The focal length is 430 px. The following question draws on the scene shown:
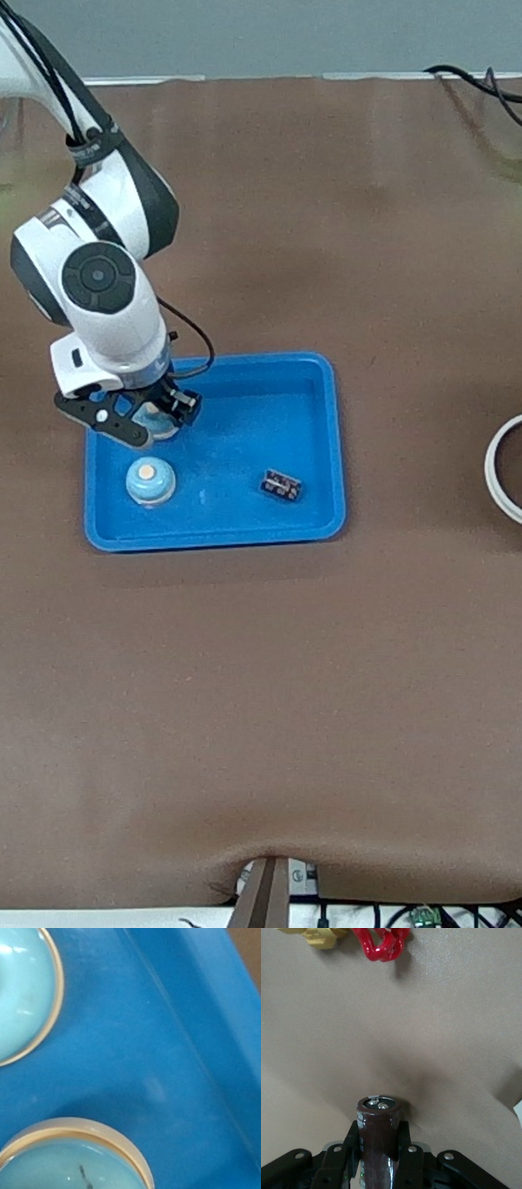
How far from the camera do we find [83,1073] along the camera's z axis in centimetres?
17.6

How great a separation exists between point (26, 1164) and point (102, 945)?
0.291 ft

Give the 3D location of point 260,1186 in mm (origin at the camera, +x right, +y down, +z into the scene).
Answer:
(57, 56, 193)

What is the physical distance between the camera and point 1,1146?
6.95 inches

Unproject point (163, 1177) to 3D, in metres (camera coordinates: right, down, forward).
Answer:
(0.014, 0.052, 0.188)

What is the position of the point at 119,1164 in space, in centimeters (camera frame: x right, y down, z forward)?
(-0.4, 3.3, 13.5)

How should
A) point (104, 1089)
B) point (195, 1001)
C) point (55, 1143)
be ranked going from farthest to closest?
point (104, 1089) → point (195, 1001) → point (55, 1143)

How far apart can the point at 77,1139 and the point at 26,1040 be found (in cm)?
3.7

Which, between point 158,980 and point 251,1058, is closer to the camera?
point 251,1058

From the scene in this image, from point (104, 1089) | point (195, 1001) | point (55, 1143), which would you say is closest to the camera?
point (55, 1143)

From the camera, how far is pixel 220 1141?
18.9cm

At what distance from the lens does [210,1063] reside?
0.581 feet

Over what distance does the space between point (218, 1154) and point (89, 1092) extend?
63 millimetres

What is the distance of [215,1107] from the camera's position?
0.18 meters

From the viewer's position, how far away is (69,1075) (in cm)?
17.5

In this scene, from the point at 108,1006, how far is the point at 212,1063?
0.157 feet

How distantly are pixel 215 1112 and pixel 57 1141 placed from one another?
0.08 metres

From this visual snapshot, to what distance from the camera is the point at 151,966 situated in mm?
170

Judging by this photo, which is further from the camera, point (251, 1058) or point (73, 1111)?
point (73, 1111)

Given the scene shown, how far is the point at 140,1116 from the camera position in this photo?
0.18 metres

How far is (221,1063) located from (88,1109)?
2.24 inches

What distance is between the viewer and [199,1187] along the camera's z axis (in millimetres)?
191
